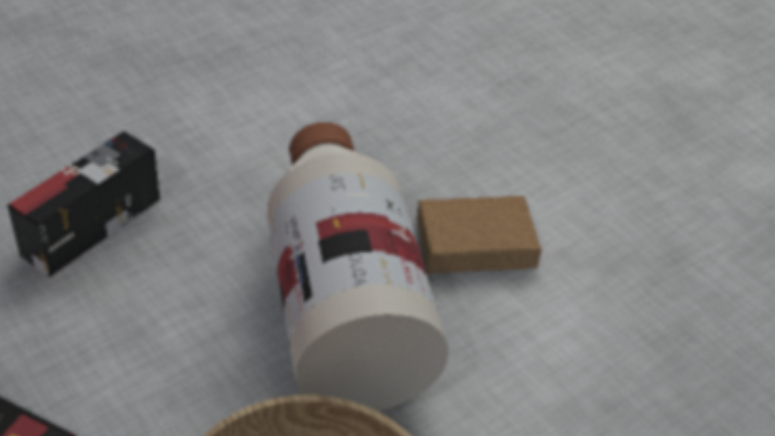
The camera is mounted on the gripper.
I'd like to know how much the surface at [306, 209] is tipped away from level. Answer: 35 deg.
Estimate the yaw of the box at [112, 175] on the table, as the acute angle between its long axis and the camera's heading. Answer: 34 deg.
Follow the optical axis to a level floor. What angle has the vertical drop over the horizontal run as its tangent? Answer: 43 deg.
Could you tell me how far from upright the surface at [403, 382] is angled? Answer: 0 deg.
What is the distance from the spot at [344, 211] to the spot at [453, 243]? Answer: 7.6 centimetres.
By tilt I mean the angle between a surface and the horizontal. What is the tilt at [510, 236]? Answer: 0 deg.
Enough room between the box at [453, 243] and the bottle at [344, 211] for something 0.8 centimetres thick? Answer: Yes.
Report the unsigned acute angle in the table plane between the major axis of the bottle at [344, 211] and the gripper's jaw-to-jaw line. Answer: 81 deg.
